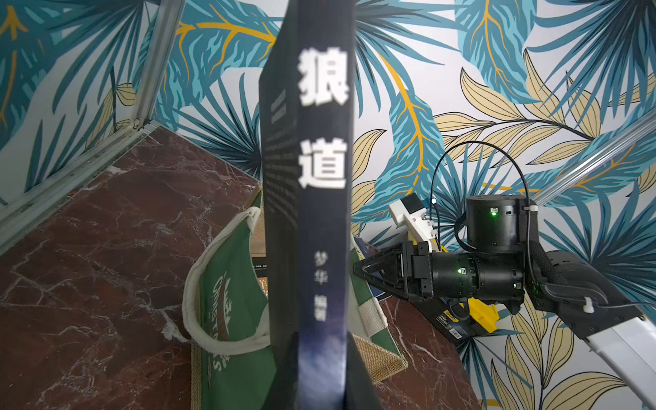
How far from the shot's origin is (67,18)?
30.8cm

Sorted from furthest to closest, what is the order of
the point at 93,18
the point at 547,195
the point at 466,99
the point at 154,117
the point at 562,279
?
the point at 547,195 → the point at 466,99 → the point at 154,117 → the point at 93,18 → the point at 562,279

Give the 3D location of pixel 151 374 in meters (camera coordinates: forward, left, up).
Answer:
(0.322, 0.239, -0.215)

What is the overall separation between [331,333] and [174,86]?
751 millimetres

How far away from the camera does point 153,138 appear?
58.6 centimetres

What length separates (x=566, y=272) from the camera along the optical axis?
0.280 m

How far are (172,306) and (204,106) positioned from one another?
490mm

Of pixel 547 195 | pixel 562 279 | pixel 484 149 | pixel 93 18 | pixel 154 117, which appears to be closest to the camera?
pixel 562 279

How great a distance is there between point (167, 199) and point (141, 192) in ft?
0.149

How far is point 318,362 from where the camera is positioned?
0.211 feet

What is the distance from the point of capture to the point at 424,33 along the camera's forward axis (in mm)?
605

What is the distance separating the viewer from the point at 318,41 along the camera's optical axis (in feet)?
0.176

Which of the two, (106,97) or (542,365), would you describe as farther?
(542,365)

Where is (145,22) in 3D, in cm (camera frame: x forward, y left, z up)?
(47.8, 37.2, 34.7)

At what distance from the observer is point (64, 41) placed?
321 millimetres

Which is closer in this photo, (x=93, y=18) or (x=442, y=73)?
(x=93, y=18)

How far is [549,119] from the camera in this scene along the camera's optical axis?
76.4 cm

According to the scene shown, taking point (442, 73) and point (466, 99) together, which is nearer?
point (442, 73)

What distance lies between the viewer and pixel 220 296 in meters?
0.309

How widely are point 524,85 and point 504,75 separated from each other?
0.239 feet

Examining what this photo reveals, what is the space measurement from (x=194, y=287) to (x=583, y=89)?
1.080 meters

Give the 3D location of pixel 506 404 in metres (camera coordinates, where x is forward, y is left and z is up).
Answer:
(0.755, -0.536, -0.563)

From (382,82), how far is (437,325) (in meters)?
0.767
